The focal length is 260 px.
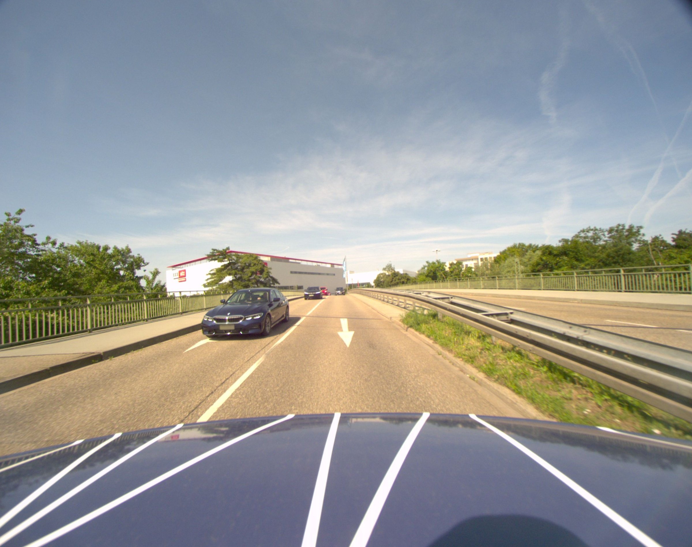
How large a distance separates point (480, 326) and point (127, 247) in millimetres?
63864

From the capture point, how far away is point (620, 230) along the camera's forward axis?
4947 cm

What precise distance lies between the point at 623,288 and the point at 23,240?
99.4 feet

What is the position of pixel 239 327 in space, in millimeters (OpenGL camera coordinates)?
(-2871, -1443, -6899)

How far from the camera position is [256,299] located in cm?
1061

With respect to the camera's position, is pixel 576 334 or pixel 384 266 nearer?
pixel 576 334

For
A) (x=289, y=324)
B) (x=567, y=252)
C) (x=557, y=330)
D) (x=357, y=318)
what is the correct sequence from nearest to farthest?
1. (x=557, y=330)
2. (x=289, y=324)
3. (x=357, y=318)
4. (x=567, y=252)

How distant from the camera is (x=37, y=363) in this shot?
524cm

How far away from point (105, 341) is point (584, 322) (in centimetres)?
1494

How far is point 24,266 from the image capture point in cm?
1333

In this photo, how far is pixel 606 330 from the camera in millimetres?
7442

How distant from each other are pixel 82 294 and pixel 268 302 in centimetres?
1484

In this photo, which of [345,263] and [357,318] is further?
[345,263]

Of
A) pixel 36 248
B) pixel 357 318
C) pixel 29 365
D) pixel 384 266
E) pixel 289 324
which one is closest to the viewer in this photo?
pixel 29 365

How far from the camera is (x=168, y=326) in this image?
33.0ft

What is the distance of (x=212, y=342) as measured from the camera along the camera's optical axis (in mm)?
7548

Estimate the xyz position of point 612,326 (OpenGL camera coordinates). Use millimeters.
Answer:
(7821, -1570, -7931)

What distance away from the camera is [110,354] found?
5.77 m

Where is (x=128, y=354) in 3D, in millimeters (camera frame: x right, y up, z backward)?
(-5271, -1945, -6111)

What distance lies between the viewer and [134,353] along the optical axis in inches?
246

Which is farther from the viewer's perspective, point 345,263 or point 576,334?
point 345,263

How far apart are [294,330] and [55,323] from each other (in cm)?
781

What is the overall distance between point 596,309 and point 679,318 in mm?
2668
